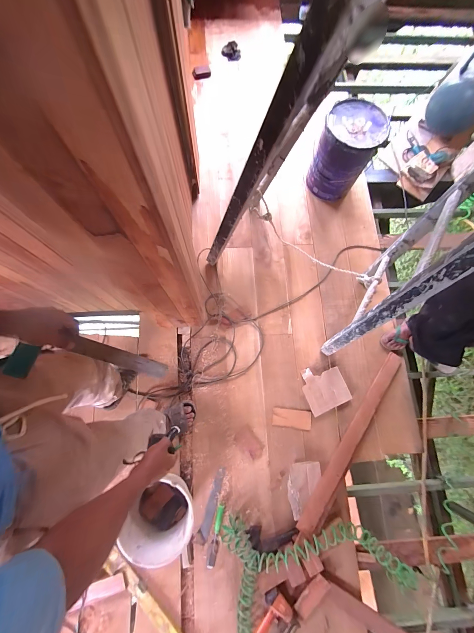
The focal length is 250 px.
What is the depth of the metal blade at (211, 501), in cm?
112.8
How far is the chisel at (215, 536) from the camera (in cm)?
109.6
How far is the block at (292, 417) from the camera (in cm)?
121.5
